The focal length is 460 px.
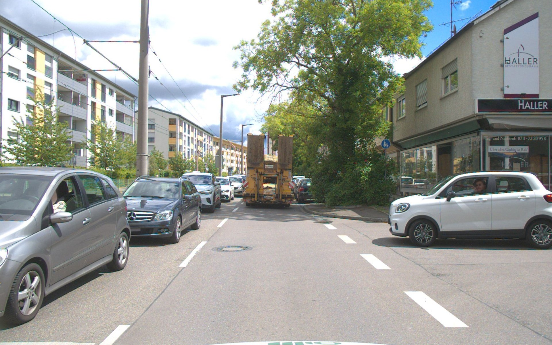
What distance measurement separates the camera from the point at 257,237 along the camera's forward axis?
12.1 metres

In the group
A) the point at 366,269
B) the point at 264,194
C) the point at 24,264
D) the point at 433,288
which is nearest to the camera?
the point at 24,264

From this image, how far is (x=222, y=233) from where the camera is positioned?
1291cm

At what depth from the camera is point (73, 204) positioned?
21.2 feet

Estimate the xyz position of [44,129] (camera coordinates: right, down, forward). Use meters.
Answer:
(-23.55, -3.84, 46.22)

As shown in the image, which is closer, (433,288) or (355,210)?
(433,288)

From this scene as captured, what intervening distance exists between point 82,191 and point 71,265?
1109 millimetres

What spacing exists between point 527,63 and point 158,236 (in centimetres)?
1421

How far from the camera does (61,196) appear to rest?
255 inches

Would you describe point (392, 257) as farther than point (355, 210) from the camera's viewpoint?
No

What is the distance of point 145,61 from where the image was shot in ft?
67.1

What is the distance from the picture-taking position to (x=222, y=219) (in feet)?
56.3

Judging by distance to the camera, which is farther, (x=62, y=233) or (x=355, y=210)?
(x=355, y=210)

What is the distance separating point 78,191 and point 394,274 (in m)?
4.87

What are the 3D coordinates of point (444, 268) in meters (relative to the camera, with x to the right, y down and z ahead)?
(2.76, 1.59, 7.81)

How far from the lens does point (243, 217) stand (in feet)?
59.2

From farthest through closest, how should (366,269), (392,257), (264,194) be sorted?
(264,194)
(392,257)
(366,269)

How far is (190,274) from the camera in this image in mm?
7579

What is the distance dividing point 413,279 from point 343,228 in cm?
700

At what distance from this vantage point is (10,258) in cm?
462

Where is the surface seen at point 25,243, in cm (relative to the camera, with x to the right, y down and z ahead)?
(-265, 73, 483)

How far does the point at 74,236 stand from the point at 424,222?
7.18 m

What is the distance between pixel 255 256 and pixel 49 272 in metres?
4.53
